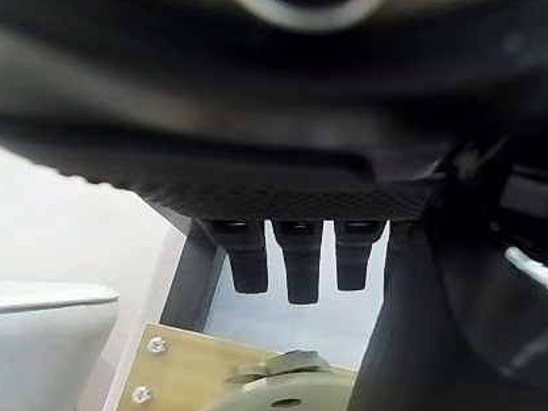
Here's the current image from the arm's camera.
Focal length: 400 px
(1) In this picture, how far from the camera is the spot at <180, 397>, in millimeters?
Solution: approx. 321 mm
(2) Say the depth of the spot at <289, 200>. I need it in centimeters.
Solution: approx. 7.7 cm
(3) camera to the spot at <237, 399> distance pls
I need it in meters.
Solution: approx. 0.165 m
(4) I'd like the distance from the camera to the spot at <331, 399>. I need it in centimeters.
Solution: approx. 17.4 cm
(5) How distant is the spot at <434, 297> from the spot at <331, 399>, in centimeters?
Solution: approx. 14.0 cm
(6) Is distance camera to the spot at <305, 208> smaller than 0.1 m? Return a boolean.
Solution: true
